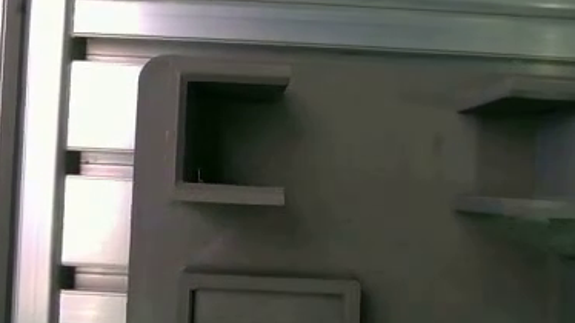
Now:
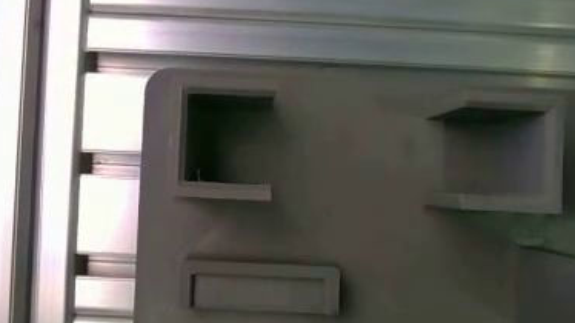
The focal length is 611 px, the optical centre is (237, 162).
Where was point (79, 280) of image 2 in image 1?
[64, 295]
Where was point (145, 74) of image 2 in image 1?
[139, 62]
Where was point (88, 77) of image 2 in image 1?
[75, 66]
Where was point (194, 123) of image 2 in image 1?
[194, 117]
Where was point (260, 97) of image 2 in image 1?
[270, 86]
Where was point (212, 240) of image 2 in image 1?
[215, 250]
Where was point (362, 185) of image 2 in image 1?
[384, 187]
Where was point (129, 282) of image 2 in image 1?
[121, 297]
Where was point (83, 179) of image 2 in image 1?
[69, 180]
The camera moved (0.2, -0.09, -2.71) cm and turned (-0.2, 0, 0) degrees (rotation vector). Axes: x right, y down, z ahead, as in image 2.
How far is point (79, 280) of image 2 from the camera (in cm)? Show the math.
Same point in image 1: (64, 295)
Lens distortion: small
Without the rotation = (64, 295) rotated by (0.2, 0, 0) degrees = (64, 293)
Disparity in x = 64 - 79 = -15 px
Pixels from centre = 64 - 237 = -173 px
Depth = (focal length × move right - pixels from centre × move ahead) / disparity = (611 × 0.2 - (-173) × (-2.71)) / (-15) = (122.2 - 468.83) / (-15) = -346.63 / (-15) = 23.1 cm
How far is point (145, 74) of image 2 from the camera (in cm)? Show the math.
Same point in image 1: (139, 62)
Lens distortion: small
Without the rotation = (139, 62) rotated by (0.2, 0, 0) degrees = (139, 60)
Disparity in y = 60 - 74 = -14 px
Pixels from centre = 60 - 162 = -102 px
Depth = (focal length × move down - pixels from centre × move ahead) / disparity = (611 × (-0.09) - (-102) × (-2.71)) / (-14) = (-54.99 - 276.42) / (-14) = -331.41 / (-14) = 23.7 cm
